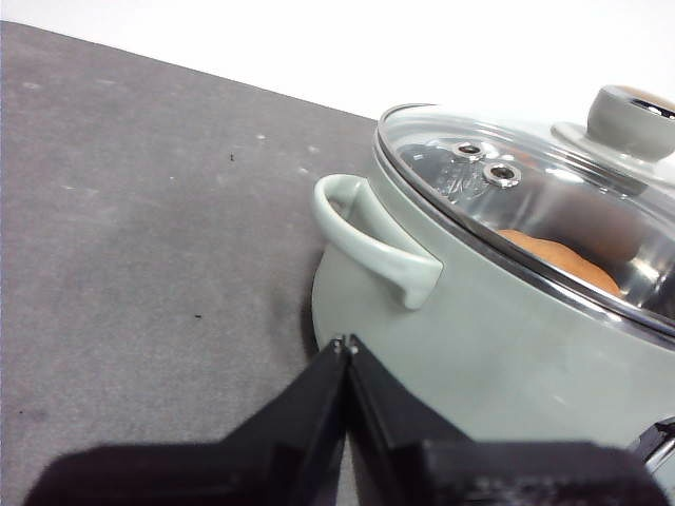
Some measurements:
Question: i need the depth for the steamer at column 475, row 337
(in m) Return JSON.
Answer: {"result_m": 0.193}

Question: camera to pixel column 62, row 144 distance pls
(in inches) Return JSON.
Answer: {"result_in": 16.3}

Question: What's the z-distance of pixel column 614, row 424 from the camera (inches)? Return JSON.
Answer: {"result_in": 7.3}

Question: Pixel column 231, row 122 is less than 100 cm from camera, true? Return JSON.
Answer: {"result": true}

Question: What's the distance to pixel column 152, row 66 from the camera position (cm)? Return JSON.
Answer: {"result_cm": 65.6}

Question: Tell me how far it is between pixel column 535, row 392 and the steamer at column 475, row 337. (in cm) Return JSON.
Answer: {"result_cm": 3.0}

